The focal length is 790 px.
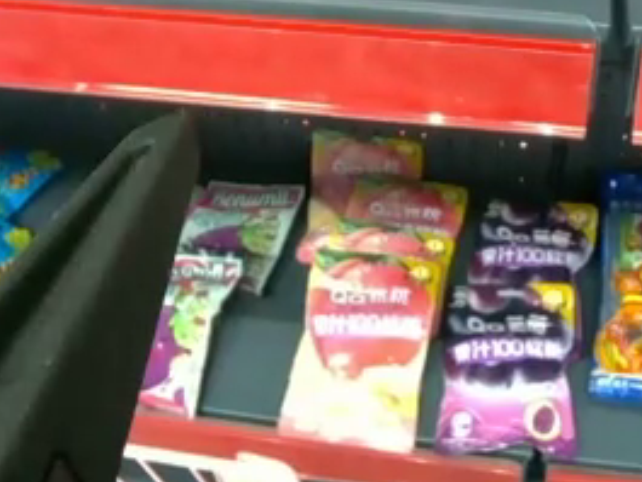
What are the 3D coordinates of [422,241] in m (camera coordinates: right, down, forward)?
(0.093, 0.000, 0.718)

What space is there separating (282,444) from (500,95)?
42.2cm

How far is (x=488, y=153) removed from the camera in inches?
29.79

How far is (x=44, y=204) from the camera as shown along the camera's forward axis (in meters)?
0.874

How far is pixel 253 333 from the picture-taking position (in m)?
0.727

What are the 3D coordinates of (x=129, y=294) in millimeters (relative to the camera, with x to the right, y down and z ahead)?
(-23, 6, 106)

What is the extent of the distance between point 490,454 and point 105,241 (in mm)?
580

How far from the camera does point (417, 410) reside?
2.160ft

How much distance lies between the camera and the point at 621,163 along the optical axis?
0.734 meters

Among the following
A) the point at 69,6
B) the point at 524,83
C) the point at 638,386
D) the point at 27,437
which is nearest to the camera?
the point at 27,437

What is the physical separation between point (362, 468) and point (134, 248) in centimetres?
58.0

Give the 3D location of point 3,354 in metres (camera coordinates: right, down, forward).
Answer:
(-0.032, 0.012, 0.090)

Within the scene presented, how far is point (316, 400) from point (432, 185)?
231mm

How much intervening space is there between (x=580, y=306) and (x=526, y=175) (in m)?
0.144

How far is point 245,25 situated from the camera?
346mm

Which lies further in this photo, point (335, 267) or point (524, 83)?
point (335, 267)

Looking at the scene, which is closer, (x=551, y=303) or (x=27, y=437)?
(x=27, y=437)

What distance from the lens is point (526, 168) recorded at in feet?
2.469

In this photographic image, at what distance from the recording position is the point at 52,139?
3.070ft

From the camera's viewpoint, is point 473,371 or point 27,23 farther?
point 473,371

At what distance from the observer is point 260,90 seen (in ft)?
1.165

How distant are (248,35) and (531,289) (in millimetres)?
431

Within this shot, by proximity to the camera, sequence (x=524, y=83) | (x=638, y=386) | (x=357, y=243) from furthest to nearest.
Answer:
(x=357, y=243)
(x=638, y=386)
(x=524, y=83)
